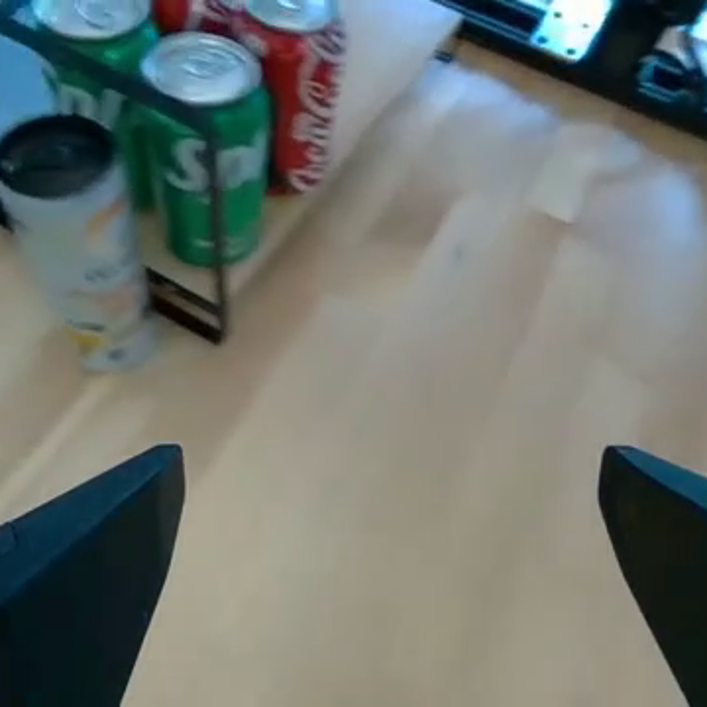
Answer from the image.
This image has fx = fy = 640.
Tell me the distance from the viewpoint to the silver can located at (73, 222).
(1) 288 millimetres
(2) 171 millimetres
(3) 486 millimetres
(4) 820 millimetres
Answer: 1
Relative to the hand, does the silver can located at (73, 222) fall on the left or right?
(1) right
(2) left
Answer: 2
